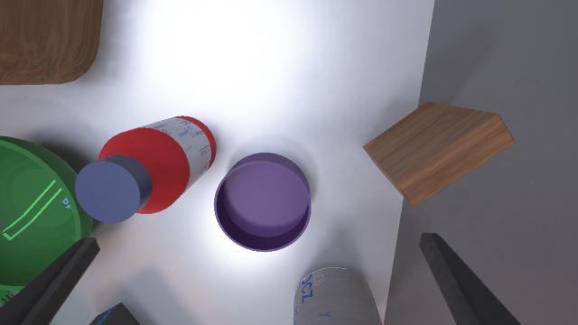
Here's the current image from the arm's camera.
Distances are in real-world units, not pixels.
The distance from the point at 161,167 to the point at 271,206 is 10 centimeters.
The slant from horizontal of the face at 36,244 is 38 degrees.
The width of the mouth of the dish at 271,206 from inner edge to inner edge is 7 centimeters.
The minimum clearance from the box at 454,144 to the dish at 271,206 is 5 centimeters.
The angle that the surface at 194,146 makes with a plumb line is 0 degrees.
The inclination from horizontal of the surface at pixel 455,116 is 90 degrees.
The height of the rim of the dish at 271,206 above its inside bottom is 2 centimeters.
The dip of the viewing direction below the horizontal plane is 75 degrees.
